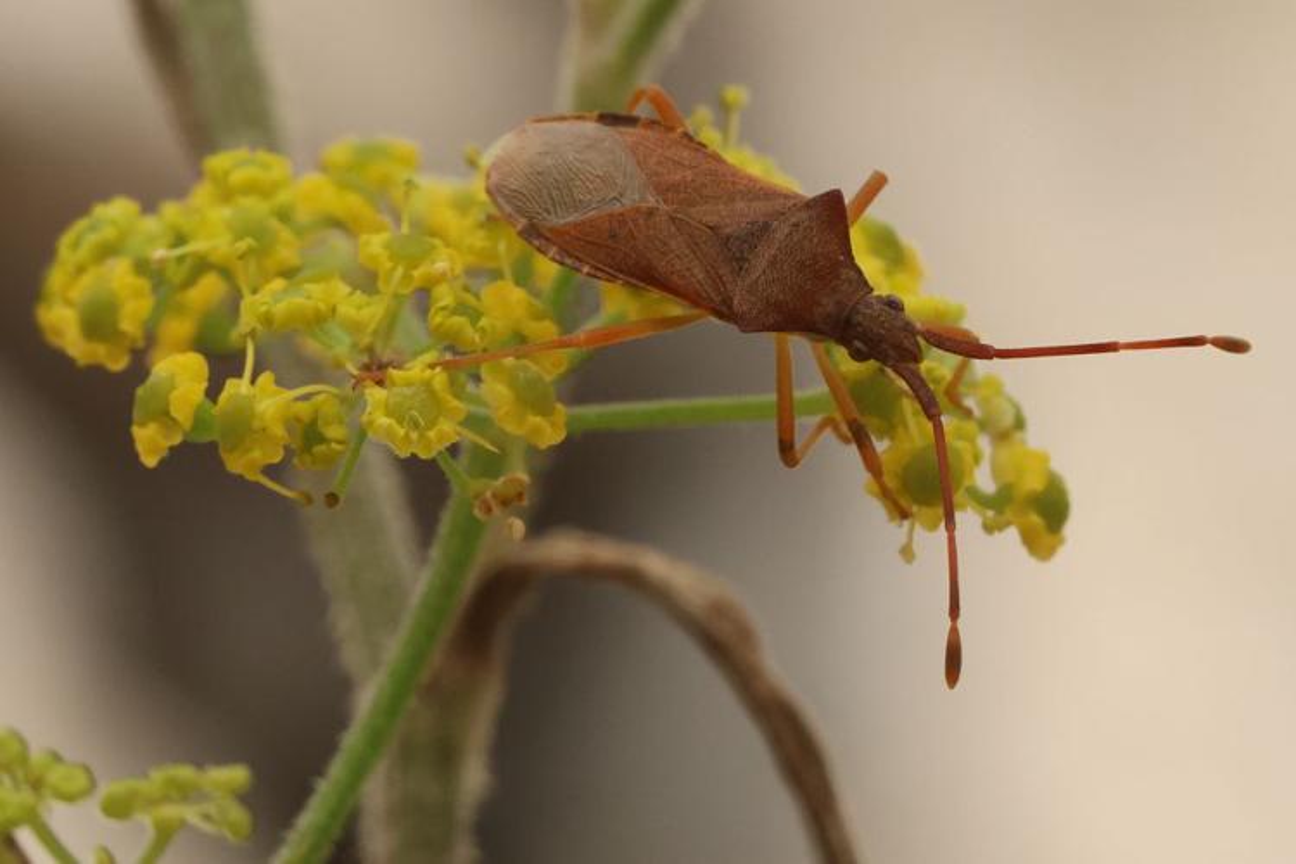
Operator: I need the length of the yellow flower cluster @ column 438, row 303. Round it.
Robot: It's about 1 inch long.
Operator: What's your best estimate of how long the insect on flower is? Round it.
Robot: Around 1 inch long.
